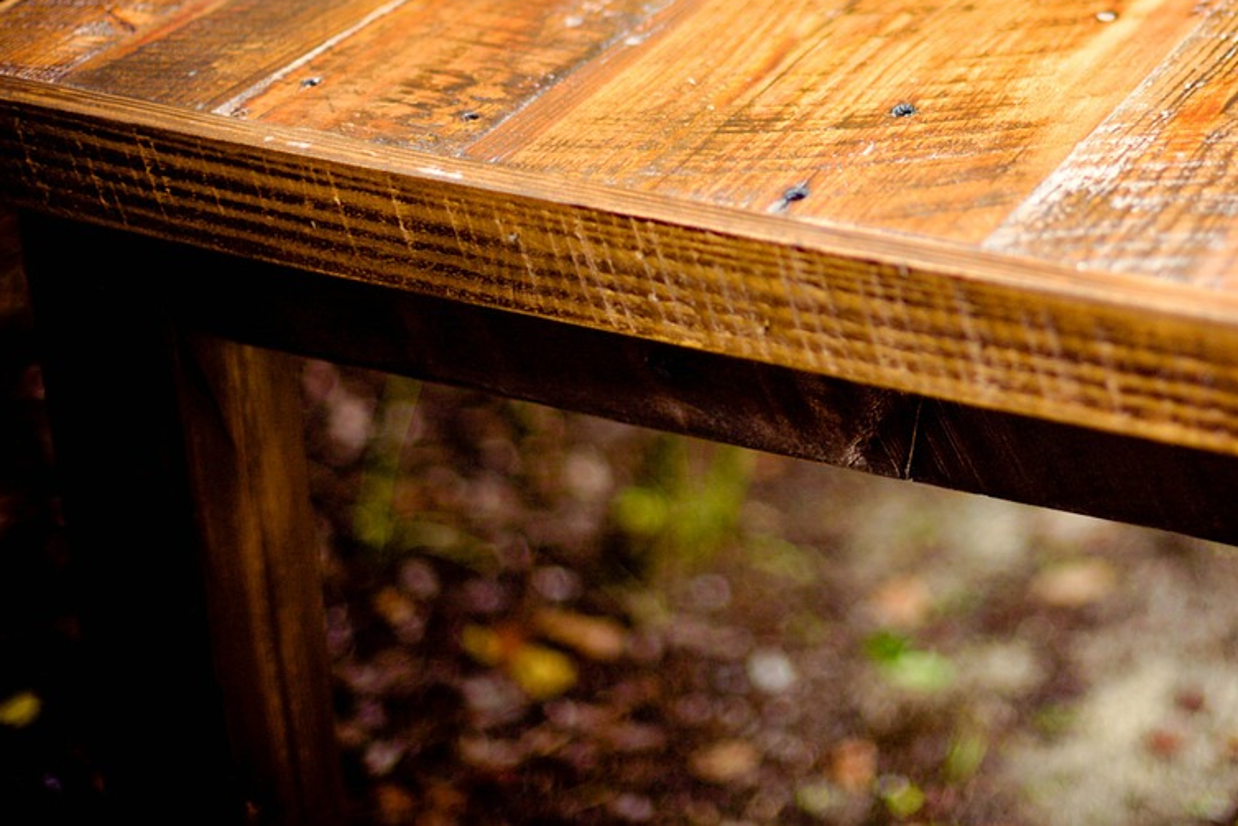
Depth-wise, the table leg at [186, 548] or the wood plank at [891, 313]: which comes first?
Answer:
The wood plank
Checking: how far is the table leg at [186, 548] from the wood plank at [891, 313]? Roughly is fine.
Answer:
Around 50 centimetres
